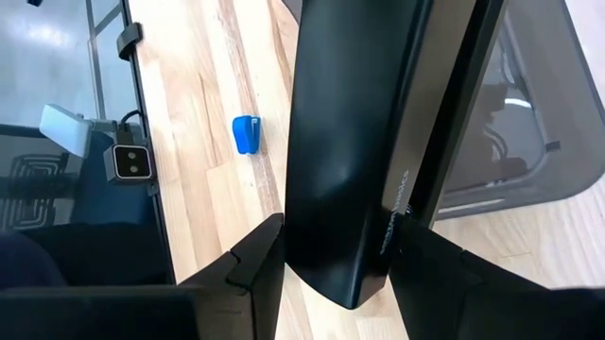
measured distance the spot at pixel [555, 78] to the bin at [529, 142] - 4.3 centimetres
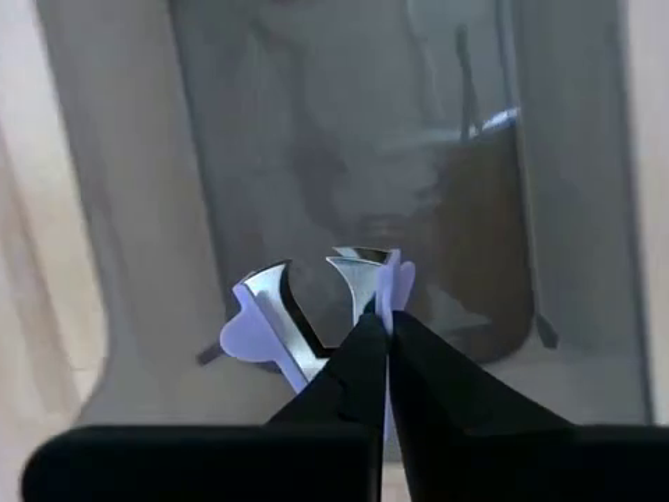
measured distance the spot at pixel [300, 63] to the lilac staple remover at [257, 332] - 10.1 centimetres
